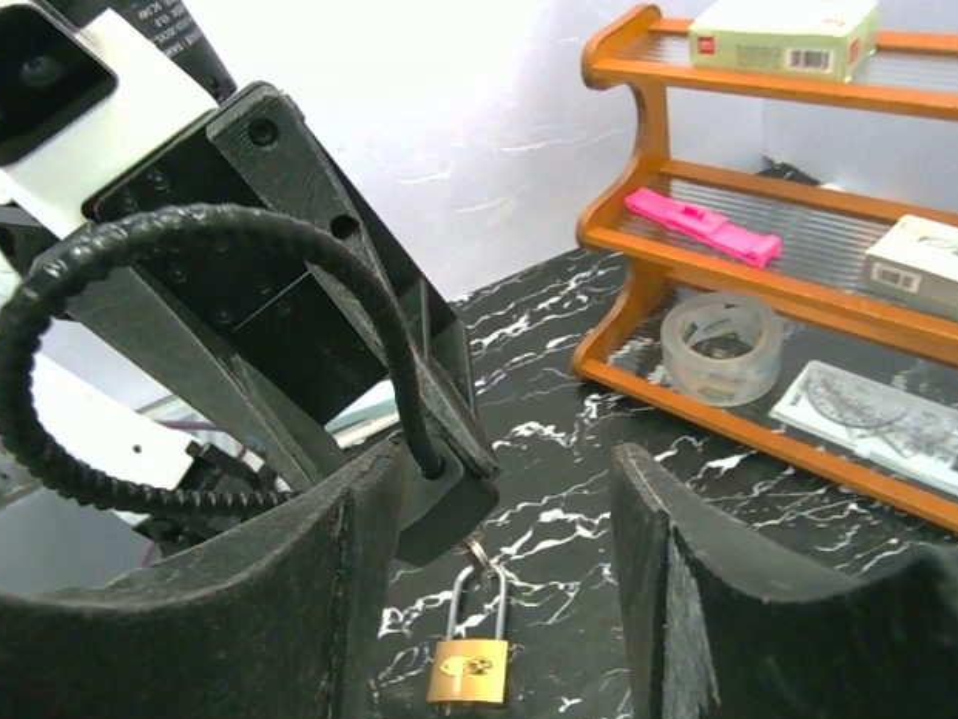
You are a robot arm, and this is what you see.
> To be placed on the brass padlock located at column 471, row 662, does the black lock located at column 448, row 502 have to go down or up in the frame?
[a] down [b] up
a
> Choose farther or closer: relative to the camera, which way must the black lock located at column 448, row 502 move to reach the brass padlock located at column 471, row 662?
[a] closer [b] farther
b
> How should the gripper move laterally to line up with the brass padlock located at column 471, row 662: to the right or to the left?
[a] right [b] left
b
> Should the robot shift its gripper right or left to close the space between the gripper and the black lock located at column 448, row 502?
[a] right [b] left
b
